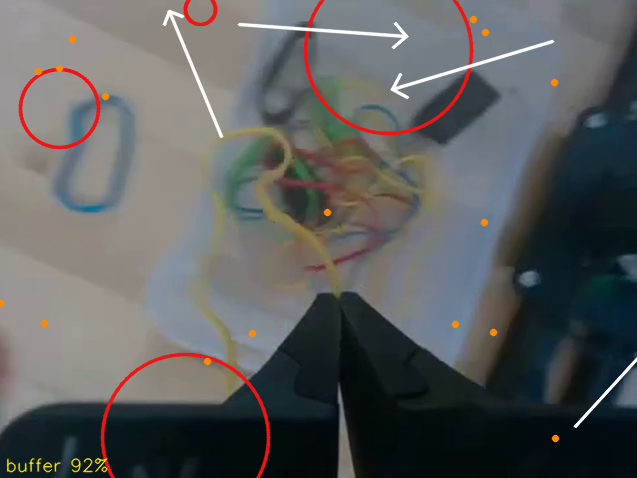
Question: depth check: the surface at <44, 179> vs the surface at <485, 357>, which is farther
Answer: The surface at <485, 357>

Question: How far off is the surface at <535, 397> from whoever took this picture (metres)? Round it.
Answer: 0.28 m

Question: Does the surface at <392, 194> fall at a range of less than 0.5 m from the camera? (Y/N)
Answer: Y

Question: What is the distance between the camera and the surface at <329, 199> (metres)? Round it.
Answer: 0.27 m

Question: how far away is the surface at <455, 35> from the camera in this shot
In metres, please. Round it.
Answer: 0.28 m

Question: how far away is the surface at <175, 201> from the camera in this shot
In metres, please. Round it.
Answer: 0.25 m

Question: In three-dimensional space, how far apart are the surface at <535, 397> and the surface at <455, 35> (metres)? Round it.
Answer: 0.24 m

